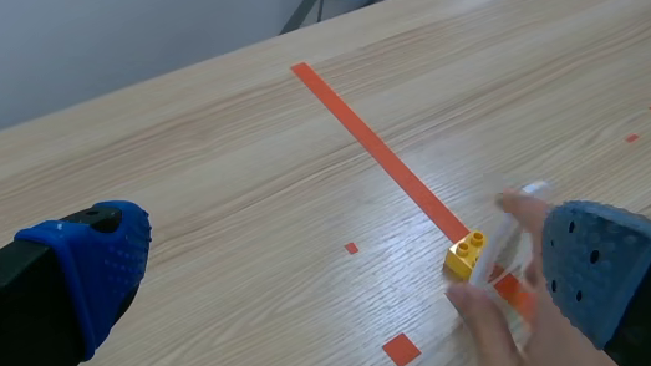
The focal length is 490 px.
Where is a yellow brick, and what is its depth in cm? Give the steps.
Location: (466, 255)
Edges: (453, 274), (475, 230)
Size in pixels = sqrt((475 - 453)**2 + (274 - 230)**2) = 49 px
Actual size ~ 4.0 cm
Depth = focal length * actual size / size in pixels = 490 * 4.0 / 49 = 40.0 cm
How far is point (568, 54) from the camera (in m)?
0.56
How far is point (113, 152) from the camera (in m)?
0.46
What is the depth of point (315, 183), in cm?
43.9
